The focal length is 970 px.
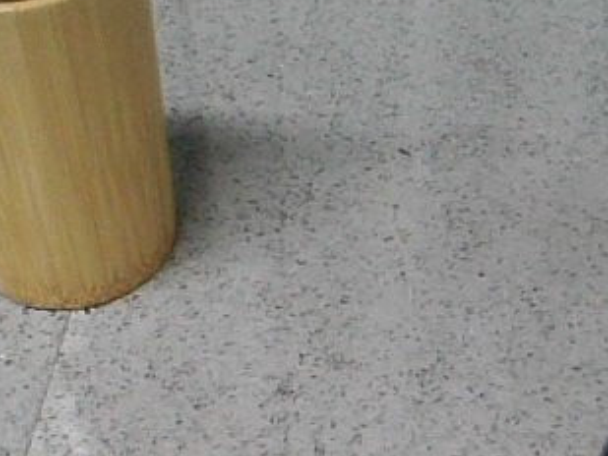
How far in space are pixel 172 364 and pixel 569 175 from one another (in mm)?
189

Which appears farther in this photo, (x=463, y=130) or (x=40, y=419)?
(x=463, y=130)

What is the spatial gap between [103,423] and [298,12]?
253 millimetres

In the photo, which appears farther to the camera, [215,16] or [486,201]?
[215,16]

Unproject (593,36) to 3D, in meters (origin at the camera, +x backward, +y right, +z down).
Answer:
(-0.485, 0.141, -0.093)

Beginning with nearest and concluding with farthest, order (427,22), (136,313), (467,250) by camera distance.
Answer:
(136,313) < (467,250) < (427,22)

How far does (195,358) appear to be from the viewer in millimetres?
348

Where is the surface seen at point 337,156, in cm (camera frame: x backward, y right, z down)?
(-42.4, 1.5, -3.1)

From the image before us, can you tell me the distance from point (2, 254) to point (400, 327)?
0.147 m

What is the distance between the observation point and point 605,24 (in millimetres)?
492

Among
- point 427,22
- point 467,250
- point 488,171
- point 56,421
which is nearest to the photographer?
point 56,421

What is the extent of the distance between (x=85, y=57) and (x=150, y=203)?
0.074 meters

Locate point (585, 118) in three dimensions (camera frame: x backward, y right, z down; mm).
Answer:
(-442, 126, -49)

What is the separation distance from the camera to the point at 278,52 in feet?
1.561

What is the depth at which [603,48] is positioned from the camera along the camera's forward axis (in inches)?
18.81

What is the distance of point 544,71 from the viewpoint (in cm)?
46.5

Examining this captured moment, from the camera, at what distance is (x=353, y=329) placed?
0.358m

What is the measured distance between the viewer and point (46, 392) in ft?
1.109

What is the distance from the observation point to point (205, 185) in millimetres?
411

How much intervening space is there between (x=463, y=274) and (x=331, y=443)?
9.3 cm

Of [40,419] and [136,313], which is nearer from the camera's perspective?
[40,419]

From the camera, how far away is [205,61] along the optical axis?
0.471 metres

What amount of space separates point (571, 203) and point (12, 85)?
23.0 cm
